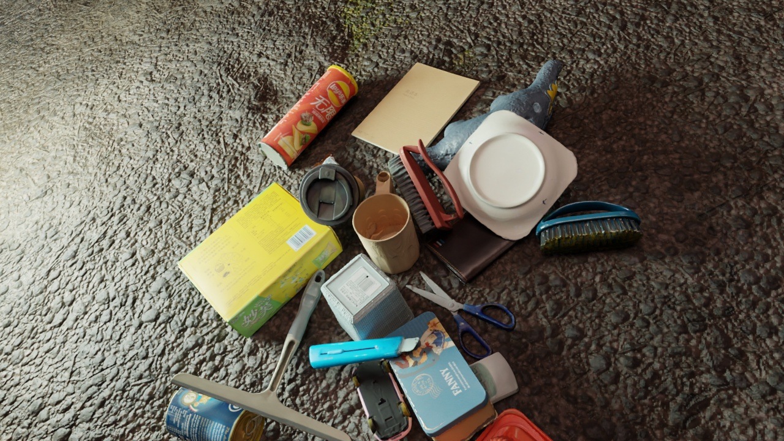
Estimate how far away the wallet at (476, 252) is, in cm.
85.6
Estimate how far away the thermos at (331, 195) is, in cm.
88.0
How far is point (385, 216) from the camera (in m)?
0.812
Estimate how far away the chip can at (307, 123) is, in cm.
104.9
